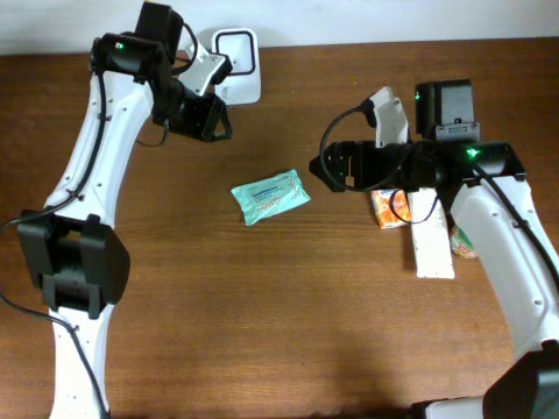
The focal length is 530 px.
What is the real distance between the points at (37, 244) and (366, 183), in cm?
40.6
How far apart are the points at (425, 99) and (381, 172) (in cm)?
11.3
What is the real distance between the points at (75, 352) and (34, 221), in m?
0.176
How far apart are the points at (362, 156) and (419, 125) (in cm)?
8.2
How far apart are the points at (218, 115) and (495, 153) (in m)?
0.373
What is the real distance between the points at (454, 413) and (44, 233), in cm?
49.6
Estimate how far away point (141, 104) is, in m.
0.591
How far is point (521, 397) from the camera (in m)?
0.428
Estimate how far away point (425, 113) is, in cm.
62.1
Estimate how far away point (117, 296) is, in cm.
58.7
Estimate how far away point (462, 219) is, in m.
0.541
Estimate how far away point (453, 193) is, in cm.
54.6
